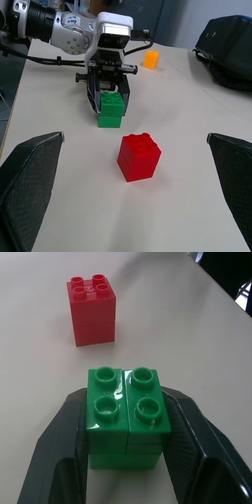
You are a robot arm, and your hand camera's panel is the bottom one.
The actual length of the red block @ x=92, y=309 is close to 5.0 cm.
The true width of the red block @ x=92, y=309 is 3.2 cm.
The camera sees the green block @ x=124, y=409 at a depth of 7.9 cm.
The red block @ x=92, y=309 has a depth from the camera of 14.8 cm.
